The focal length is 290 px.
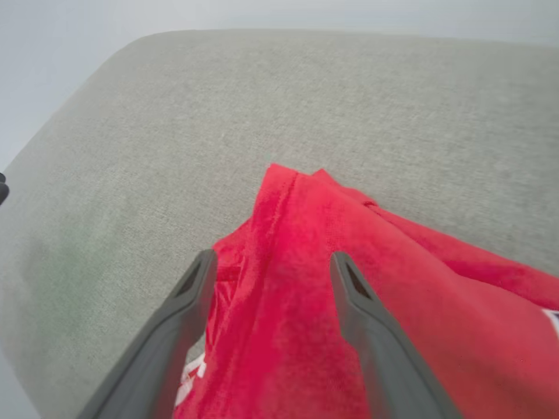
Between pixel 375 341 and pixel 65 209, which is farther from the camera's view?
pixel 65 209

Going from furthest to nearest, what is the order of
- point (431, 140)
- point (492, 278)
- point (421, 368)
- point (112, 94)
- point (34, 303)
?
1. point (112, 94)
2. point (34, 303)
3. point (431, 140)
4. point (492, 278)
5. point (421, 368)

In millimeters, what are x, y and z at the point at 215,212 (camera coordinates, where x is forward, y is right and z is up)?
(232, -53, -2)

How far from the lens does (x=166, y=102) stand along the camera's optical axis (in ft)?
1.143

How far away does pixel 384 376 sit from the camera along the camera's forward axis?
0.062m

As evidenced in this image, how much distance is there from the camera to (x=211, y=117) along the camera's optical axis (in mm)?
300

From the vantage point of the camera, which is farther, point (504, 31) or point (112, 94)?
point (112, 94)

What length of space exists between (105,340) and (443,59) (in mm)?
361

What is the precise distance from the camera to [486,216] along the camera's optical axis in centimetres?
16.5

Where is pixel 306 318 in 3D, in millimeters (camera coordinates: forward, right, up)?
(133, 13, -51)

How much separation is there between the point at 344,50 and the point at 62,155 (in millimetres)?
380

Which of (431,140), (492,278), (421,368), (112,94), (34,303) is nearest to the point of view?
(421,368)

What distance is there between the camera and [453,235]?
16.5cm

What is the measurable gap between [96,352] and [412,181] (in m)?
0.269

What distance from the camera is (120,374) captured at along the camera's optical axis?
56 mm

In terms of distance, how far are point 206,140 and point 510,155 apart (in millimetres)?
239

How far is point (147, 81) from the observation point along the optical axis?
1.324 feet

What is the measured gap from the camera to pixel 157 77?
15.71 inches

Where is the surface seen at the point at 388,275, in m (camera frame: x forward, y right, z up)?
(0.125, 0.048, -0.029)

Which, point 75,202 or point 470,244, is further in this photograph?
point 75,202

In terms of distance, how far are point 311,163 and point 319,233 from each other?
9.3 cm

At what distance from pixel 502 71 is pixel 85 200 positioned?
402mm

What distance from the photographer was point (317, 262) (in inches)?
5.54
